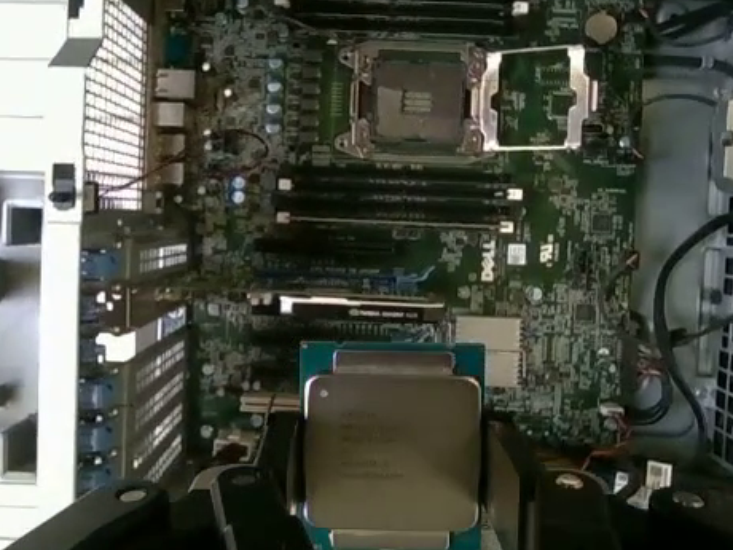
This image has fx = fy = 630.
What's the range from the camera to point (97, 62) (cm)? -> 28.0 cm
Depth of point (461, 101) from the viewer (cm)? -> 39.8 cm
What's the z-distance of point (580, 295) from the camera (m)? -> 0.415 m
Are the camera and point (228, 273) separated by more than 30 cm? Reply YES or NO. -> YES
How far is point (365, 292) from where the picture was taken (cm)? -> 35.0 cm
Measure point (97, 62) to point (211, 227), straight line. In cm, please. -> 14.5 cm
